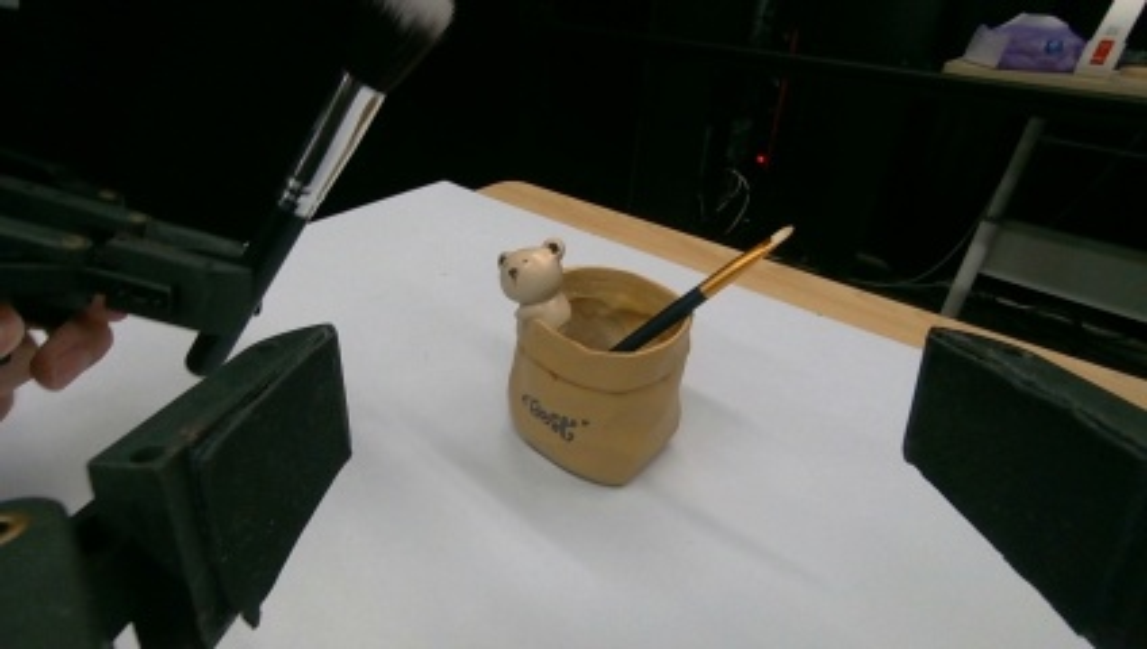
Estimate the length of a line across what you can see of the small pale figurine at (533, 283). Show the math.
Actual size ≈ 3.1 cm
Endpoints: (530, 246), (537, 319)
Size in pixels = √((537 − 530)² + (319 − 246)²) = 73 px
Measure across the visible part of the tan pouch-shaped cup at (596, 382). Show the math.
Actual size ≈ 9.9 cm
Endpoints: (578, 475), (619, 271)
Size in pixels = √((619 − 578)² + (475 − 271)²) = 208 px
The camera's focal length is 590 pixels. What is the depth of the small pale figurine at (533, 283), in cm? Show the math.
Distance = focal length × actual size / size in pixels = 590 × 3.1 / 73 = 25.1 cm
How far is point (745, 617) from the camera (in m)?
0.22
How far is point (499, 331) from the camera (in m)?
0.38
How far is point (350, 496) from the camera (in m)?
0.26
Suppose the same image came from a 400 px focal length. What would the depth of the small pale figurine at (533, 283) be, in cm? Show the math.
Distance = focal length × actual size / size in pixels = 400 × 3.1 / 73 = 17.0 cm
